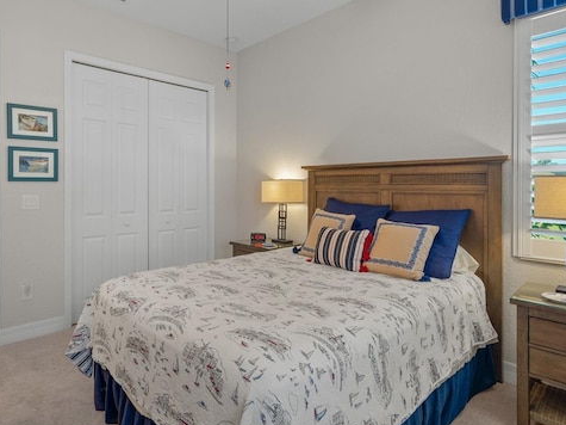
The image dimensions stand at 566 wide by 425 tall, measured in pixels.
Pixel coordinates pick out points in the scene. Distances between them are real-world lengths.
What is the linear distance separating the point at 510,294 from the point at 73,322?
3.52 metres

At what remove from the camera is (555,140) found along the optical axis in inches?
92.2

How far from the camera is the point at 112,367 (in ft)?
5.80

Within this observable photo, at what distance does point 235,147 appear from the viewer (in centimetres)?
459

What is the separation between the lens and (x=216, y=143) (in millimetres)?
4400

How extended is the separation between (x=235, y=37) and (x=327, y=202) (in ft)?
7.11

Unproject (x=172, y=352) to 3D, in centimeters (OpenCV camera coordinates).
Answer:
(-42, 52, 140)

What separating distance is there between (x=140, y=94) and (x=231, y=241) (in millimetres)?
1911

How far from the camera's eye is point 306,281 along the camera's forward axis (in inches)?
85.7

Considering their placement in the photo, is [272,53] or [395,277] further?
[272,53]

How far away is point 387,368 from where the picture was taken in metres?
1.55

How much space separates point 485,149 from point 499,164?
0.18 meters

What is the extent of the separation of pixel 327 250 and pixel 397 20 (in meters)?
1.96

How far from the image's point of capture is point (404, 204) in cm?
294

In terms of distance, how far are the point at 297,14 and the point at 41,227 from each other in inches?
120

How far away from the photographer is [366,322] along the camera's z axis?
1.57 metres

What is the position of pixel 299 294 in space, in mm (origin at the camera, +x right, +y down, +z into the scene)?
(79, 409, 1909)

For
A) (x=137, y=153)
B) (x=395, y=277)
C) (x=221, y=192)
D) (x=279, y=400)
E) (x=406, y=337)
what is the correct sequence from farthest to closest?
(x=221, y=192)
(x=137, y=153)
(x=395, y=277)
(x=406, y=337)
(x=279, y=400)

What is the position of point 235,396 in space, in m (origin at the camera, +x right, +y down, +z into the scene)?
(-0.15, 0.56, 1.16)

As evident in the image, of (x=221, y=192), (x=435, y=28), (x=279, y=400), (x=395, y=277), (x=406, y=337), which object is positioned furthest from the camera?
(x=221, y=192)

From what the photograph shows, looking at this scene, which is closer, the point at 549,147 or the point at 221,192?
the point at 549,147

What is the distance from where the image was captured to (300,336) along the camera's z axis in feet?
4.49

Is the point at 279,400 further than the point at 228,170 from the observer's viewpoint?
No
